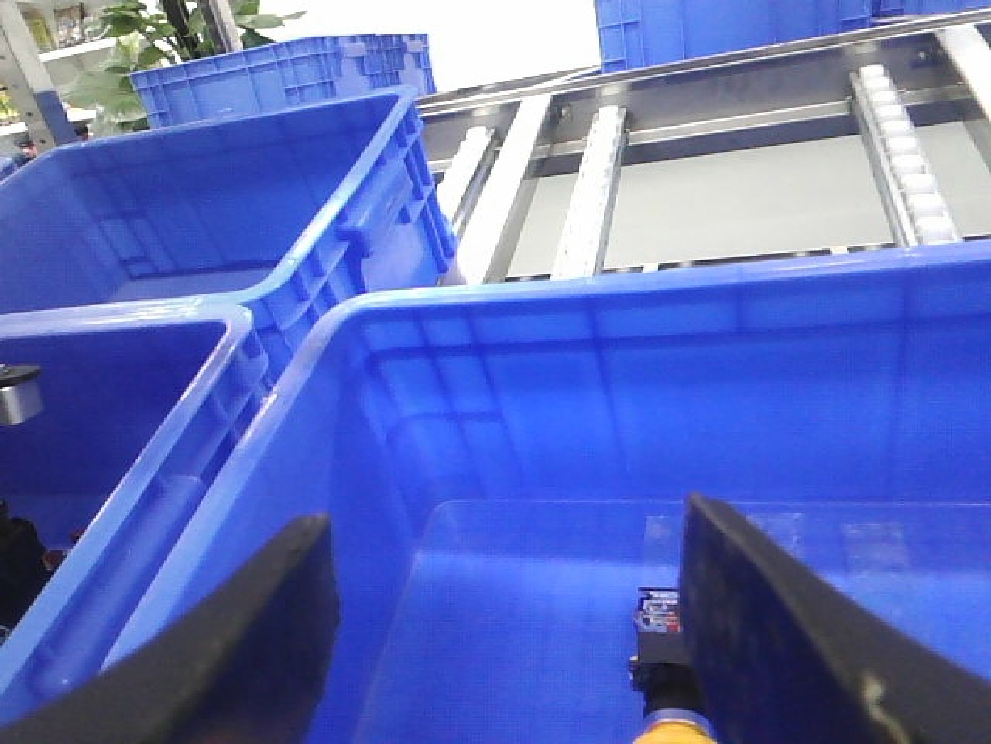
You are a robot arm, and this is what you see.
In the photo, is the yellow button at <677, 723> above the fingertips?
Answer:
No.
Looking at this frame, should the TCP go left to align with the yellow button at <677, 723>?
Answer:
No
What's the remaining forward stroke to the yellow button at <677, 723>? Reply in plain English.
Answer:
Estimated 16.2 cm.
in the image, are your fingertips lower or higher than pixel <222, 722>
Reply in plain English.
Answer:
In the image, the fingertips appear higher than pixel <222, 722>.
